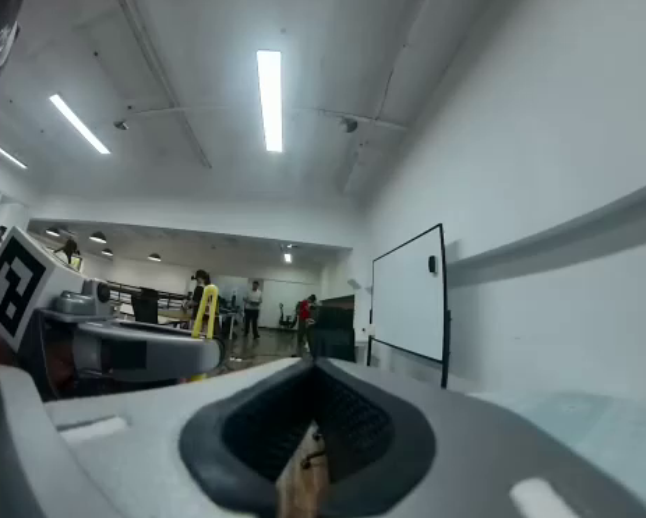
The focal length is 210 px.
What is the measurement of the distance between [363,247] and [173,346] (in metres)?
3.48

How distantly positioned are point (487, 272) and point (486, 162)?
725 mm

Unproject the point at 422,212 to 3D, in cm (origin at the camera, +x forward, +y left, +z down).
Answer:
(187.8, -94.5, -43.4)

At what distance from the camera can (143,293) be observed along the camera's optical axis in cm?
218.3

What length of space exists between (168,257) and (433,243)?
644.9 cm

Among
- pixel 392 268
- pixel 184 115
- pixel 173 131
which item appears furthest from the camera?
pixel 173 131

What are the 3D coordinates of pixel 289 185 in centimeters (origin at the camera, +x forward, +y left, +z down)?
(363.5, 60.1, -133.9)

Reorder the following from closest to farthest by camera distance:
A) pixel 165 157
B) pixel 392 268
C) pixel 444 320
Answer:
pixel 444 320
pixel 392 268
pixel 165 157

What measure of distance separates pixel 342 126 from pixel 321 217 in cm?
174.3

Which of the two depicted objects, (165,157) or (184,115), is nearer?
(184,115)

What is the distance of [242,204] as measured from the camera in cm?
342.1

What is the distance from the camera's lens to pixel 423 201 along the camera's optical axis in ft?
6.10

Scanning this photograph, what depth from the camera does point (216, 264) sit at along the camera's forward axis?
528.0cm

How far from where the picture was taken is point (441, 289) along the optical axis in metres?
1.28

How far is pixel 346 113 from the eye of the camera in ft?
6.80

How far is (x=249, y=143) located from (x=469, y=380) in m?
3.84

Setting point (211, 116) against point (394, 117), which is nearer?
point (394, 117)

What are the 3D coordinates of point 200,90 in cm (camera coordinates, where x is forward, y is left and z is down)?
(189.7, 148.4, -206.3)

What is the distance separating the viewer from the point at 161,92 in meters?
1.84

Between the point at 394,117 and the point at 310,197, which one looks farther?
the point at 310,197

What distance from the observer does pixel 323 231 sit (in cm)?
352.3

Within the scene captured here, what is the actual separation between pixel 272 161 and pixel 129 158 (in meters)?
3.10

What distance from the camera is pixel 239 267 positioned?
534.1cm
